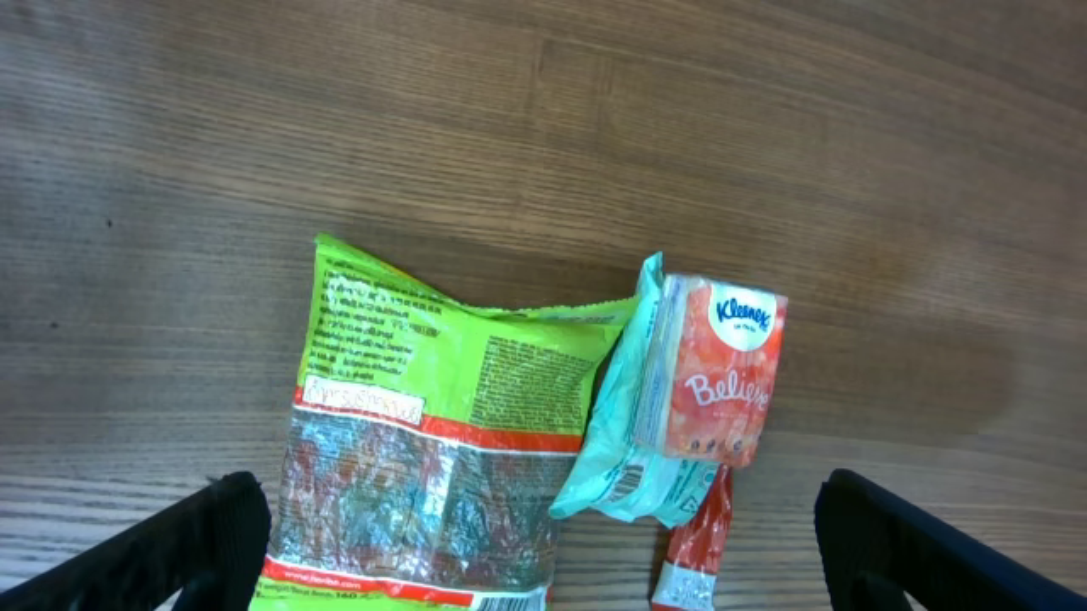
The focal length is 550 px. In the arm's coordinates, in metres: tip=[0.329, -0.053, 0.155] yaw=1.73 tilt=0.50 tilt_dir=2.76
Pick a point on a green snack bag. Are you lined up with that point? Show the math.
Green snack bag: at (444, 389)
Where the gripper would land: (454, 376)
Offset right in the picture ≈ -0.004 m
Offset up in the picture ≈ -0.005 m
Picture right, in the arm's axes = (cos(yaw), sin(yaw)) = (cos(1.73), sin(1.73)) = (-0.159, 0.987)
Picture up, in the arm's axes = (-sin(yaw), cos(yaw)) = (-0.987, -0.159)
Move = offset right * picture right + offset up * picture up = -0.004 * (-0.159, 0.987) + (-0.005) * (-0.987, -0.159) = (0.006, -0.003) m
Goal = tip + move = (0.329, -0.053) + (0.006, -0.003) = (0.335, -0.056) m
Distance to move = sqrt(0.006^2 + (-0.003)^2) = 0.007 m
Lined up (within 0.02 m)? 0.007 < 0.02, so yes
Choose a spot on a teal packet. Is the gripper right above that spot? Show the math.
Teal packet: at (629, 482)
Where the gripper would land: (454, 376)
Offset right in the picture ≈ 0.077 m
Offset up in the picture ≈ -0.050 m
Picture right, in the arm's axes = (cos(yaw), sin(yaw)) = (cos(1.73), sin(1.73)) = (-0.159, 0.987)
Picture up, in the arm's axes = (-sin(yaw), cos(yaw)) = (-0.987, -0.159)
Move = offset right * picture right + offset up * picture up = 0.077 * (-0.159, 0.987) + (-0.050) * (-0.987, -0.159) = (0.037, 0.084) m
Goal = tip + move = (0.329, -0.053) + (0.037, 0.084) = (0.366, 0.031) m
Distance to move = sqrt(0.037^2 + 0.084^2) = 0.092 m
Lined up (within 0.02 m)? 0.092 >= 0.02, so no
